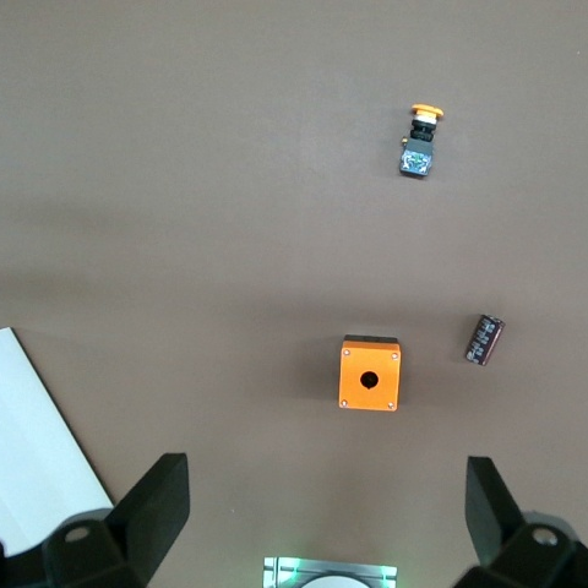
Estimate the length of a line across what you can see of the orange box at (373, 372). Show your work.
Real size ≈ 7.0 cm
Edges: (341, 371), (398, 374)
Size in pixels = √((398 - 341)² + (374 - 371)²) = 57 px
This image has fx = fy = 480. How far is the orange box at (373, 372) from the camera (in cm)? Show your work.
Distance from the camera = focal length · real size / size in pixels = 480 · 7.0 / 57 = 58.9 cm
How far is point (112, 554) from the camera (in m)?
0.10
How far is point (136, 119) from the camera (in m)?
0.58
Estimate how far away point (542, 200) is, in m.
0.59
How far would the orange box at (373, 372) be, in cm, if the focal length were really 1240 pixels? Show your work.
Distance from the camera = focal length · real size / size in pixels = 1240 · 7.0 / 57 = 152.3 cm
